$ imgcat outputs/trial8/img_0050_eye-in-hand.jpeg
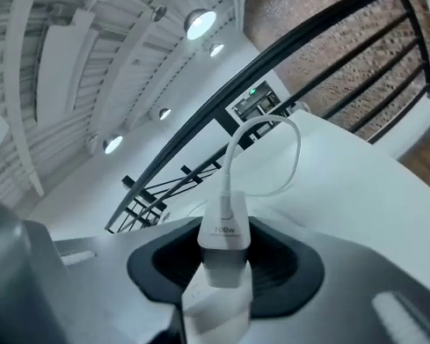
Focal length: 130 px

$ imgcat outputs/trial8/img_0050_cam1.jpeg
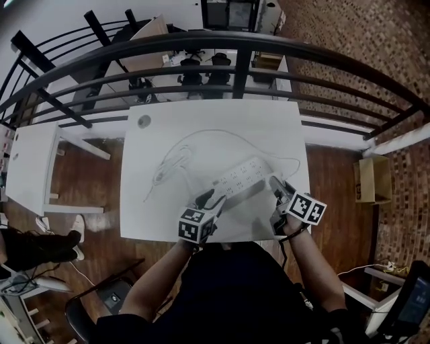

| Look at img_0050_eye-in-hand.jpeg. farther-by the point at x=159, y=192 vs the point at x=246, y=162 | 10 feet. |
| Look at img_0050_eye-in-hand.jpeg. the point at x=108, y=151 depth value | 9 feet. |
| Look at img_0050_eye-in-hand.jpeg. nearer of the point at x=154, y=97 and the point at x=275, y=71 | The point at x=275, y=71. |
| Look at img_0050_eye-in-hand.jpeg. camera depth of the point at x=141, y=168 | 14 feet. |
